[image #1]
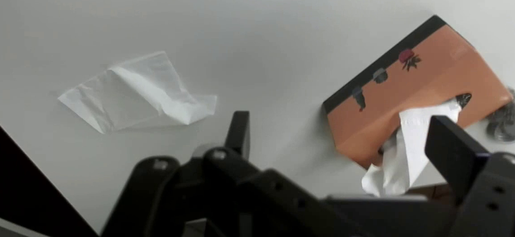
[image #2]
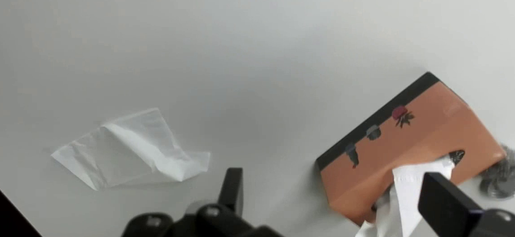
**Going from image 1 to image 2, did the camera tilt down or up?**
Up

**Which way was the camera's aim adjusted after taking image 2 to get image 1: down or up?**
Down

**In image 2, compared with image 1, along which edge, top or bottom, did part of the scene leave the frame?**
Bottom

